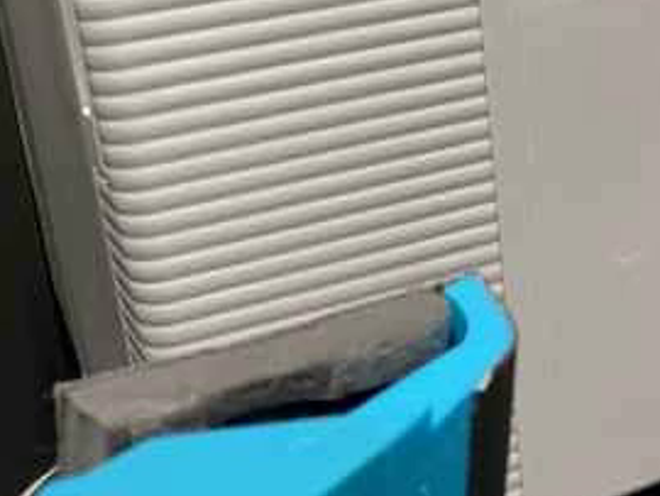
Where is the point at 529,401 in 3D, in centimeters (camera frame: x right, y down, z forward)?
(6.7, 5.1, 37.5)

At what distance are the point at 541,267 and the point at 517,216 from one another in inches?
0.81

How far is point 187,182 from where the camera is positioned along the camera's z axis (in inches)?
12.45

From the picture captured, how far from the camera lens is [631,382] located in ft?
1.27

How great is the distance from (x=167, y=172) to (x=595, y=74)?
14.0 cm

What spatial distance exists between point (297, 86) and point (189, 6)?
39mm

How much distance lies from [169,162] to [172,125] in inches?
0.43

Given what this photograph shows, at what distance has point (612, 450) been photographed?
1.291 ft

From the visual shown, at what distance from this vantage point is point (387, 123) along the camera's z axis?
330mm

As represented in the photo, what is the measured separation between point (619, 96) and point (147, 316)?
0.17 meters

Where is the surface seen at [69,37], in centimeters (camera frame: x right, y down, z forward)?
(-7.2, -5.8, 30.2)

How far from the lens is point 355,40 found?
32.1 centimetres

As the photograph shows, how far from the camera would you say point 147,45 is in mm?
301

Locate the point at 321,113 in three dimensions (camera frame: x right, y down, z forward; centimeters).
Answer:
(-0.3, -4.0, 32.3)

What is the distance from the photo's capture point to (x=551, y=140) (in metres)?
0.35

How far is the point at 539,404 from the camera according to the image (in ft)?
1.24

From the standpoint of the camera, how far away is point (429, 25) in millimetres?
327
